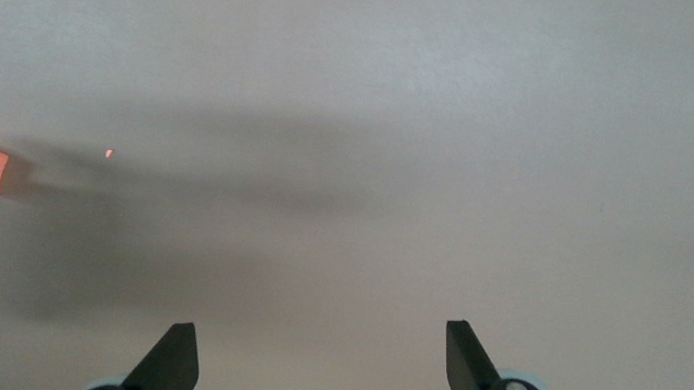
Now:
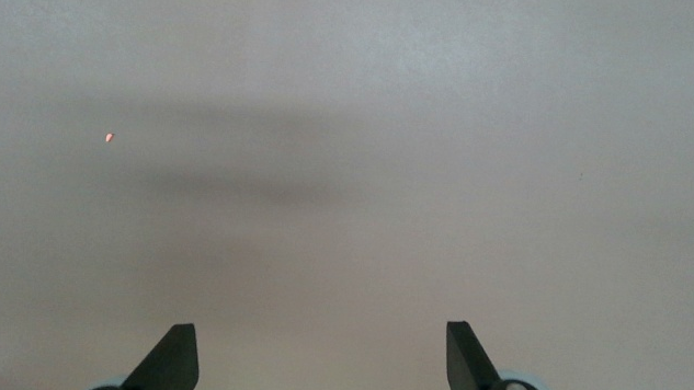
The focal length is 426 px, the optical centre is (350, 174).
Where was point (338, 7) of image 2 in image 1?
[346, 24]
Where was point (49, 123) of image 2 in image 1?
[50, 137]
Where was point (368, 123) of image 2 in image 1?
[375, 145]
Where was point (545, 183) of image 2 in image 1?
[562, 213]
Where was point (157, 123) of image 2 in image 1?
[158, 139]
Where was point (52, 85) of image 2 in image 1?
[54, 99]
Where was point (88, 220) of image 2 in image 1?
[85, 237]
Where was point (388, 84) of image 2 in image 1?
[397, 105]
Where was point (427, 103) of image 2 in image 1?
[437, 126]
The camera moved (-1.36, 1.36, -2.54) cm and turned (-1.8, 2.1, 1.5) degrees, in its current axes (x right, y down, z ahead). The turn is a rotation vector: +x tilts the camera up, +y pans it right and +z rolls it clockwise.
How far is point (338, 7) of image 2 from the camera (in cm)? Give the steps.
Same point in image 1: (346, 24)
Lens distortion: small
Without the rotation = (346, 24) rotated by (1.8, -2.1, -1.5) degrees = (326, 9)
Shift in x = 326 - 338 = -12 px
Pixels from centre = 326 - 350 = -24 px
Depth = (focal length * move right - pixels from centre * move ahead) / shift = (426 * (-1.36) - (-24) * (-2.54)) / (-12) = (-579.36 - 60.96) / (-12) = -640.32 / (-12) = 53.4 cm
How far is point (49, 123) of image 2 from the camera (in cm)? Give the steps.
Same point in image 1: (50, 137)
Lens distortion: small
Without the rotation = (50, 137) rotated by (1.8, -2.1, -1.5) degrees = (24, 131)
Shift in x = 24 - 49 = -25 px
Pixels from centre = 24 - 350 = -326 px
Depth = (focal length * move right - pixels from centre * move ahead) / shift = (426 * (-1.36) - (-326) * (-2.54)) / (-25) = (-579.36 - 828.04) / (-25) = -1407.4 / (-25) = 56.3 cm
